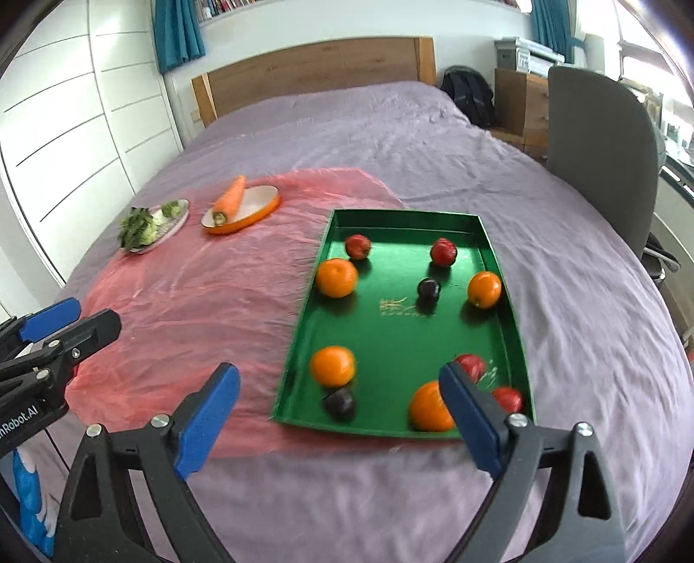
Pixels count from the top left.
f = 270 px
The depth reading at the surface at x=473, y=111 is 115.0 cm.
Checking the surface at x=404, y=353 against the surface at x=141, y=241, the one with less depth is the surface at x=404, y=353.
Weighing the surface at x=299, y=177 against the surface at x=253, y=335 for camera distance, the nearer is the surface at x=253, y=335.
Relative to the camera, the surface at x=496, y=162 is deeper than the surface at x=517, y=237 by 19.8 cm.
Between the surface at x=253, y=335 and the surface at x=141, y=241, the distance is 43.4 cm.
